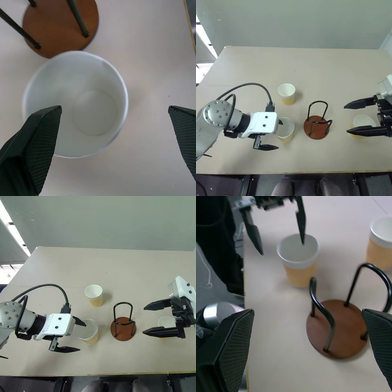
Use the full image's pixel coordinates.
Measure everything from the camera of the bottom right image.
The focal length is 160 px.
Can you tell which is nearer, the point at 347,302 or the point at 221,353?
the point at 221,353

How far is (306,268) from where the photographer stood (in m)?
0.285

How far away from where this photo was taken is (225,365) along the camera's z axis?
6.2 centimetres

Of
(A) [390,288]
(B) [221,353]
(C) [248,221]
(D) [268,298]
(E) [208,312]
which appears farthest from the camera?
(E) [208,312]

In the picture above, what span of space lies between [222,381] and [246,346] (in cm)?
2.7

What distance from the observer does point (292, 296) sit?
0.331 metres

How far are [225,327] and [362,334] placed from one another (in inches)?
9.55

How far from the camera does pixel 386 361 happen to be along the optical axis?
0.077m

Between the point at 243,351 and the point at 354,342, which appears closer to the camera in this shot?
the point at 243,351

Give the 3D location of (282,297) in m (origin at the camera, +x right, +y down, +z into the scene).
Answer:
(-0.024, 0.006, 0.333)

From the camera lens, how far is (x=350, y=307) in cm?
29.7

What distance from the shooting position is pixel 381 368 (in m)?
0.083

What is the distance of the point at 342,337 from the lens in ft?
0.890

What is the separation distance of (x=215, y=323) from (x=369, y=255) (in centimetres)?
39.9

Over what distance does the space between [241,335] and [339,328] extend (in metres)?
0.229

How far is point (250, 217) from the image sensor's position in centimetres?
26.5

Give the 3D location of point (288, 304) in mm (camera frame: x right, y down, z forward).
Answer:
(-11, 20, 322)
